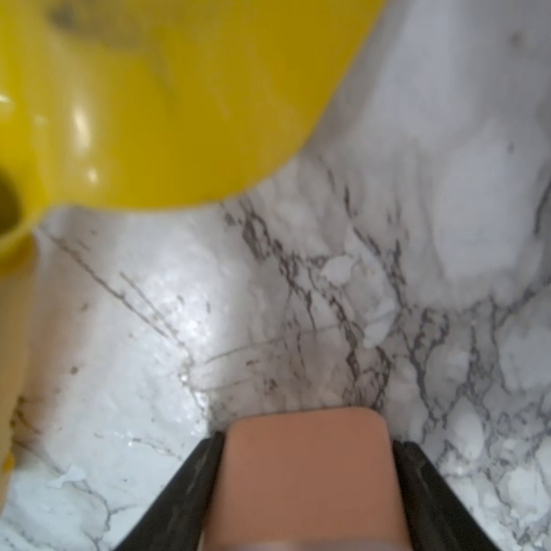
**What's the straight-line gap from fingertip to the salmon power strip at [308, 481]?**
0.016 m

